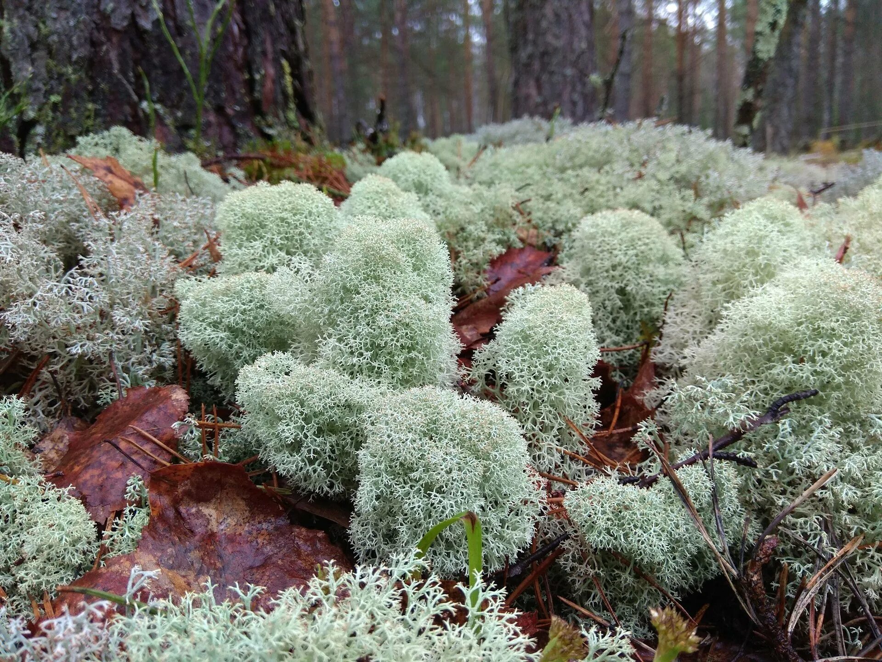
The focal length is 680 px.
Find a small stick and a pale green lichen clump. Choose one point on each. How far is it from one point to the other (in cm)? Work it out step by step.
Small stick: pixel (161, 445), depth ~ 23.8 cm
Pale green lichen clump: pixel (443, 478), depth ~ 19.9 cm
Difference across the image ~ 9.8 cm
Depth difference = 23.8 - 19.9 = 3.9 cm
Total distance = sqrt(difference across the image**2 + depth difference**2) = sqrt(9.8**2 + 3.9**2) = 10.5 cm
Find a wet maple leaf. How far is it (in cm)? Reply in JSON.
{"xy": [213, 539], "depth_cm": 21.3}
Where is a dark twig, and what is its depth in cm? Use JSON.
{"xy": [740, 432], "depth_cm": 23.6}
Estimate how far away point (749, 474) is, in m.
0.236
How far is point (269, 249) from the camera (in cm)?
29.1
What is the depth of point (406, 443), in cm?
20.1
